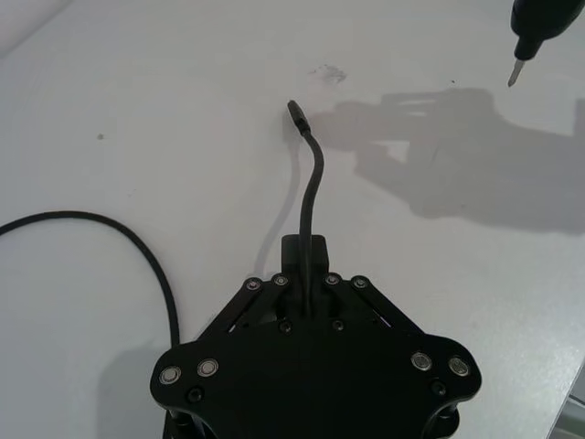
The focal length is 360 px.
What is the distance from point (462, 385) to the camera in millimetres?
94

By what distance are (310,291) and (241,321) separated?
3.2 cm

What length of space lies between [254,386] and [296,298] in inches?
2.13

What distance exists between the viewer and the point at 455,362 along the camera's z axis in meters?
0.10

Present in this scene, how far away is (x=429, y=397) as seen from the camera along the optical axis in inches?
3.59

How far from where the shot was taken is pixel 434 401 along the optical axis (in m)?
0.09

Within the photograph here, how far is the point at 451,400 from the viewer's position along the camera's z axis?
9.1 cm

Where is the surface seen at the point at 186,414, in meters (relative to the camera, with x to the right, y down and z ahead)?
(-0.029, 0.053, 0.095)

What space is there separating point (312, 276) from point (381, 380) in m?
0.06

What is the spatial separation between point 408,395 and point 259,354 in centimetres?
4.1

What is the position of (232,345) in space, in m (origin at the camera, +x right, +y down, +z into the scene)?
(-0.018, 0.039, 0.106)

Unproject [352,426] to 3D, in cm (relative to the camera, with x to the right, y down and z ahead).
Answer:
(1.4, 5.1, 8.5)

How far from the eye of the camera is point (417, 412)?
0.288ft

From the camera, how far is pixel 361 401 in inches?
3.56

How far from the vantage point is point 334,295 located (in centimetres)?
14.3

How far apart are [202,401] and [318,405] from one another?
30mm

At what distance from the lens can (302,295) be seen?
146 millimetres

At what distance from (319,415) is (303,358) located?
17 mm
